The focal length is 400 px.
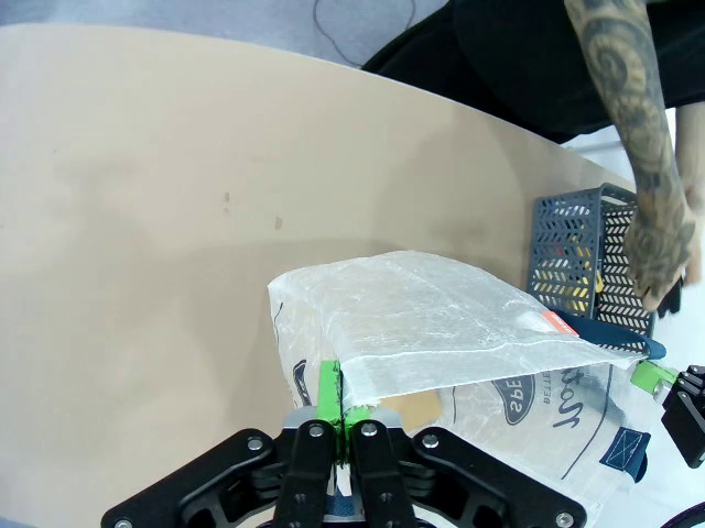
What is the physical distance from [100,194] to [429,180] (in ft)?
0.912

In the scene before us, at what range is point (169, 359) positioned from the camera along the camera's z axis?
0.267m

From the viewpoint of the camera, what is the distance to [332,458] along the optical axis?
96 mm

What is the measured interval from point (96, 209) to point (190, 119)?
0.313 ft

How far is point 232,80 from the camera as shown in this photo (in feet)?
0.885

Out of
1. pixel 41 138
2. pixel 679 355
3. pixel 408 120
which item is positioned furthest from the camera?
pixel 679 355

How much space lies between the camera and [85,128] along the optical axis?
0.223 meters

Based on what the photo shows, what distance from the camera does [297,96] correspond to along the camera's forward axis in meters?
0.295

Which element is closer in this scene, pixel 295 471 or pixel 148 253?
pixel 295 471

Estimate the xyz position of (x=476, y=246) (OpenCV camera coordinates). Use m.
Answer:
(0.117, -0.039, 0.388)

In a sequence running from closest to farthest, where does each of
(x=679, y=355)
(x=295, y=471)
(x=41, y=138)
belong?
(x=295, y=471)
(x=41, y=138)
(x=679, y=355)

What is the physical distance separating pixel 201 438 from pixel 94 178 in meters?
0.213

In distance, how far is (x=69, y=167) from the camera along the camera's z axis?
222mm

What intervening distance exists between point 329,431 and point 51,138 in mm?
282

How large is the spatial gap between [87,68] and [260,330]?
249 millimetres

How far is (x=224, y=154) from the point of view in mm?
274

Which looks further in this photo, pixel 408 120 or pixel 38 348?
pixel 408 120

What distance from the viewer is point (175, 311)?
26.8cm

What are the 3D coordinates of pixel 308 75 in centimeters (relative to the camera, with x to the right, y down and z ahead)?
(-4.3, -17.4, 29.7)

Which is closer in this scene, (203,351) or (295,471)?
(295,471)

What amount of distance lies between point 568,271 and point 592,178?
206mm

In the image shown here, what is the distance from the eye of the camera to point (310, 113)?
301 millimetres

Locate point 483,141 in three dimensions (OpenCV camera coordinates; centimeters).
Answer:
(12.8, -15.0, 38.3)
